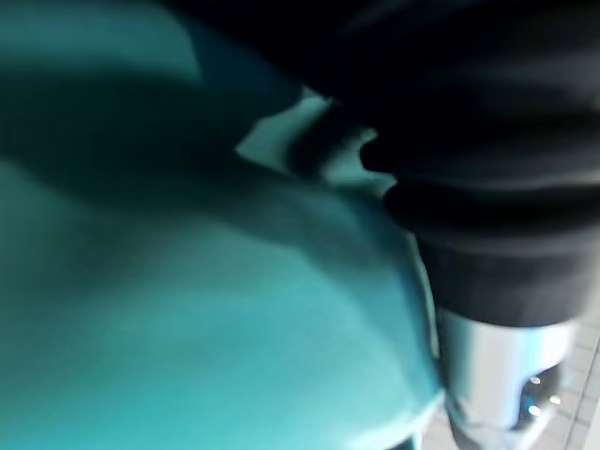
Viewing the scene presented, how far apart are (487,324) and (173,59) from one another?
95 mm

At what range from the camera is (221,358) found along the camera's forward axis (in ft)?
0.243

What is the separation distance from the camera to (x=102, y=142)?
6.5 cm

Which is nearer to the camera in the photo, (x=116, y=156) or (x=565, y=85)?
(x=565, y=85)

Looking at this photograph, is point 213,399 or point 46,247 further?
point 213,399

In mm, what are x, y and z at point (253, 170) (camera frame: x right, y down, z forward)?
(-13, -18, 73)

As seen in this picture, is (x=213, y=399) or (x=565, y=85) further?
(x=213, y=399)

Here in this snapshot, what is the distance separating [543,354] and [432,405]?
44 millimetres

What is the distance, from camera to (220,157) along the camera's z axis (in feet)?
0.238

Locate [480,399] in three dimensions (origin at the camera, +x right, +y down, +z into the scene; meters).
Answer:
(0.046, 0.042, 0.078)

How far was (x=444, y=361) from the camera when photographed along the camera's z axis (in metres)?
0.095

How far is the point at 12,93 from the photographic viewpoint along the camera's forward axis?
53mm

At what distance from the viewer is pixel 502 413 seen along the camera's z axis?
7.8 cm

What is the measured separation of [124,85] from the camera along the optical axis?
0.221 ft

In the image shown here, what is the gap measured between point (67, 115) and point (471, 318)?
0.100 meters

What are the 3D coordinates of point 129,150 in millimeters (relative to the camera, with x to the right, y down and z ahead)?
(-41, -21, 67)

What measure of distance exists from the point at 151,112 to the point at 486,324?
0.093m

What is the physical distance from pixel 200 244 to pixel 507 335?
0.241 feet

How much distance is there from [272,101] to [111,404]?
0.263ft

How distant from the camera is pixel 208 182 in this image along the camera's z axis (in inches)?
2.76

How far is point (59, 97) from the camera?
6.0cm
